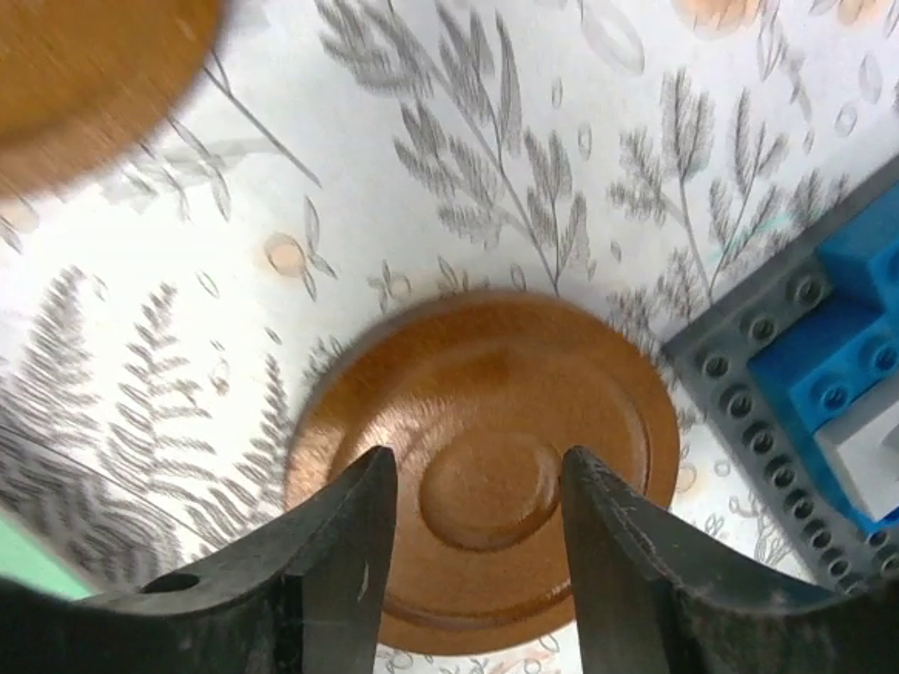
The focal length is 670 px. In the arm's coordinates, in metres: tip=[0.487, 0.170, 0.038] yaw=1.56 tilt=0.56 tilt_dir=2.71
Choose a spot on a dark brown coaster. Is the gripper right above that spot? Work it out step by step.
Dark brown coaster: at (495, 381)
Where the gripper would land: (455, 417)
Gap right in the image ≈ 0.011 m
Gap up in the image ≈ 0.008 m
Image right, in the arm's axes = (cos(yaw), sin(yaw)) = (cos(1.56), sin(1.56)) = (0.011, 1.000)
Image up, in the arm's axes = (-sin(yaw), cos(yaw)) = (-1.000, 0.011)
Move = gap right × image right + gap up × image up = 0.011 × (0.011, 1.000) + 0.008 × (-1.000, 0.011) = (-0.008, 0.011) m
Target = tip + move = (0.487, 0.170) + (-0.008, 0.011) = (0.479, 0.181) m
Distance to move = √((-0.008)² + 0.011²) = 0.014 m
Lined up (within 0.02 m)? 0.014 < 0.02, so yes
